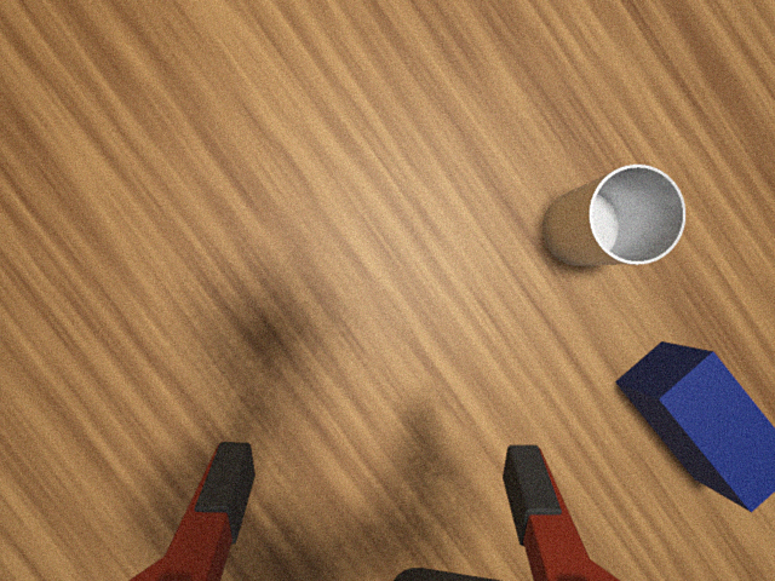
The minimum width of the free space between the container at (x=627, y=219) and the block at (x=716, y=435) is 5 cm.
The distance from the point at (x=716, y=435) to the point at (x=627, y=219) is 11 cm.
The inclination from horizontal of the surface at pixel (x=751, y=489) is 0°.
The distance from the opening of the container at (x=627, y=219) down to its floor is 5 cm.
